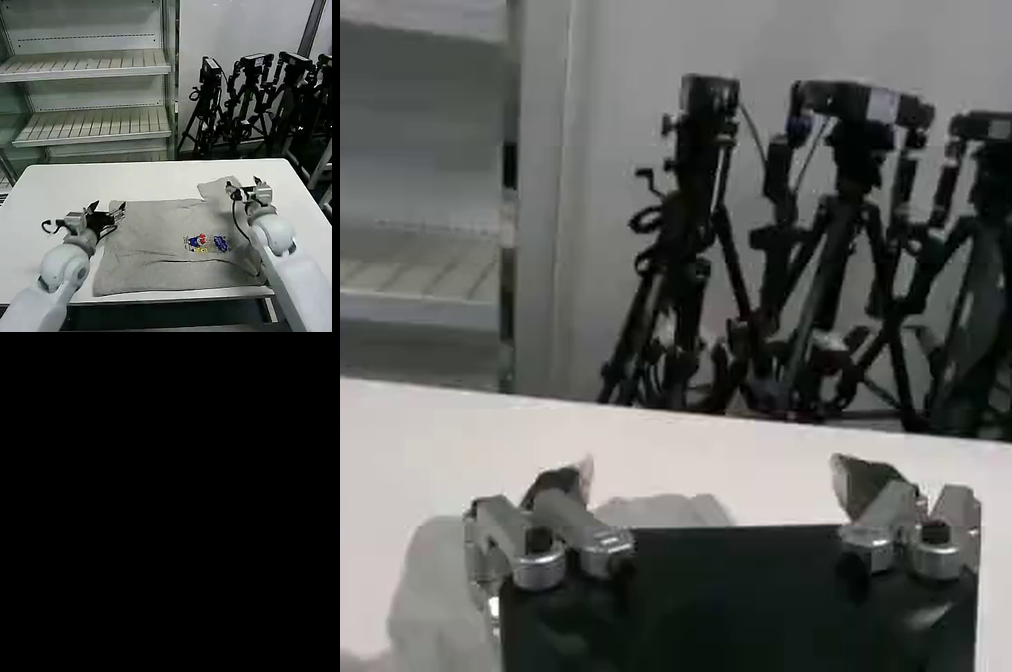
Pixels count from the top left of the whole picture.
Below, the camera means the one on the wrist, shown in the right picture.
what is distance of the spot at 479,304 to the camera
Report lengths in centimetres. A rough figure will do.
82 centimetres
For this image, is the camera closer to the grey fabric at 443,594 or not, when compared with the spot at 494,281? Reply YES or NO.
YES
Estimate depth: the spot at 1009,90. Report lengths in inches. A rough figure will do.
55 inches
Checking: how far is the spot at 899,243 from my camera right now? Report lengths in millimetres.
1113 millimetres
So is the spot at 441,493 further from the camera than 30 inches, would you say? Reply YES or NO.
NO
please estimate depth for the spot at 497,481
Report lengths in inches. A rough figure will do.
15 inches
